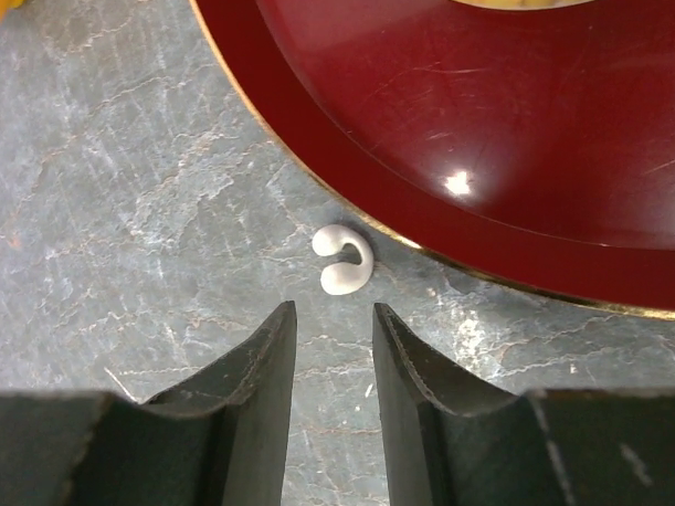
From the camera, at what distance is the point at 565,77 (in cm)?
11.8

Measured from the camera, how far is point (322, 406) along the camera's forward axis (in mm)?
210

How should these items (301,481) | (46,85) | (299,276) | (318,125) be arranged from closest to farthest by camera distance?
(318,125) → (299,276) → (301,481) → (46,85)

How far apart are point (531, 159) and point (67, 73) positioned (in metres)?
0.259

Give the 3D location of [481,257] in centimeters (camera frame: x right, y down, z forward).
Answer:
(4.2, 0.1, 12.5)

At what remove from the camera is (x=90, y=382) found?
1.141 ft

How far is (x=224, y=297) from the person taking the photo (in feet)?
0.748

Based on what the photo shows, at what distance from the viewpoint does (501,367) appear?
0.156 metres

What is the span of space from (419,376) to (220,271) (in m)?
0.160

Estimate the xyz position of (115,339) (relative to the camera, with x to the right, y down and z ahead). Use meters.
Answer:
(-0.157, 0.061, 0.305)

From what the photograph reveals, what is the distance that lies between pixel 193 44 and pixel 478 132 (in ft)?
0.446

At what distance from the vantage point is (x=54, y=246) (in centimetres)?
31.8

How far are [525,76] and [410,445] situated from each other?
0.347 ft

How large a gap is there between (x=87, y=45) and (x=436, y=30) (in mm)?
200

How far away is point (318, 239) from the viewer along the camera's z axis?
17.1 centimetres

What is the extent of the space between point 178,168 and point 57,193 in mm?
132

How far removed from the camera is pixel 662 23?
0.342 ft

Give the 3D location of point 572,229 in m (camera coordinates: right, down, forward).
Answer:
(0.070, -0.007, 0.127)

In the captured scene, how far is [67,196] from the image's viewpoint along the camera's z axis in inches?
11.31

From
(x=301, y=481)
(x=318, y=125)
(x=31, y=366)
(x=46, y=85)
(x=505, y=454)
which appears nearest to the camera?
(x=505, y=454)

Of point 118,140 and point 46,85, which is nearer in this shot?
point 118,140

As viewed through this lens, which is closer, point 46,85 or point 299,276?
point 299,276

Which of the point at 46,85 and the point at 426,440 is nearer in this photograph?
the point at 426,440
